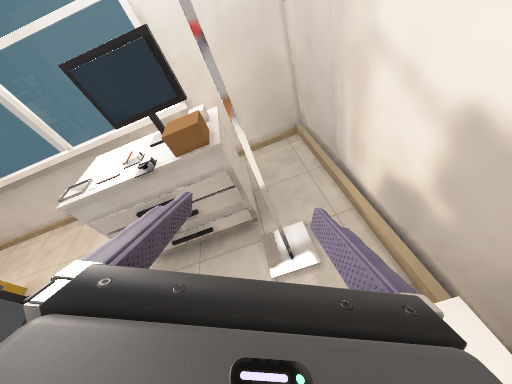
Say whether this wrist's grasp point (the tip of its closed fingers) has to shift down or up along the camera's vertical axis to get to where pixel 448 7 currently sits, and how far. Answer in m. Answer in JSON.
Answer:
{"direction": "up", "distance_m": 0.553}

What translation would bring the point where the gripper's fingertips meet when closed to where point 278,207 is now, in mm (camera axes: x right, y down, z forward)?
(211, 123, 1577)

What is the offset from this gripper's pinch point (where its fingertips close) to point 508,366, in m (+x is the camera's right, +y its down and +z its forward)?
(0.491, 0.318, 0.167)

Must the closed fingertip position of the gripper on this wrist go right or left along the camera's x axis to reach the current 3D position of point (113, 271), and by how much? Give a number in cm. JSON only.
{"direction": "left", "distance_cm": 4.8}

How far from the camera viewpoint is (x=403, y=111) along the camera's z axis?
2.793 feet

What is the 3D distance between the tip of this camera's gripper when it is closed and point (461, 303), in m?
0.594

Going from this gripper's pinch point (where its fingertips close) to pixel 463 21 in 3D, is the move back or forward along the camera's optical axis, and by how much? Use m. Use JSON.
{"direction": "forward", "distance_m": 0.330}

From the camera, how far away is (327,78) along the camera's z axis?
4.632 feet

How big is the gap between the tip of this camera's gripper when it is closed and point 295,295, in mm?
140

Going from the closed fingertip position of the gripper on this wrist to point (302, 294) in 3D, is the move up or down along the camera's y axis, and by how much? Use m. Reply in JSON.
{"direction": "down", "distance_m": 0.017}

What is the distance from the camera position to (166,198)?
129.2 cm

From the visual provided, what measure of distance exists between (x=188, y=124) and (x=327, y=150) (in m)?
1.412

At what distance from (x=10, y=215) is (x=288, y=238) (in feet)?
12.242

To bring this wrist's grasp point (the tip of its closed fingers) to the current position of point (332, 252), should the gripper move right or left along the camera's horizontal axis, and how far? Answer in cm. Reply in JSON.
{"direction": "right", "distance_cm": 6.4}

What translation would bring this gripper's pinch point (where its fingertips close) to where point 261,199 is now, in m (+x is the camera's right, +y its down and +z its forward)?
(0.058, 0.055, 1.715)

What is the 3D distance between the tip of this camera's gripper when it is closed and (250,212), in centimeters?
137.2

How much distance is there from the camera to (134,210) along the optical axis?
4.297 feet

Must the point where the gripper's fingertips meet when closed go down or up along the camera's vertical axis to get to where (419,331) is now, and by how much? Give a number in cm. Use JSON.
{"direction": "down", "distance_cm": 2.5}

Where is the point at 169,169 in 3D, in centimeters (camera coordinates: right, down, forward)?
(-52.7, -13.7, 117.8)

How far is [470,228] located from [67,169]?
3509mm
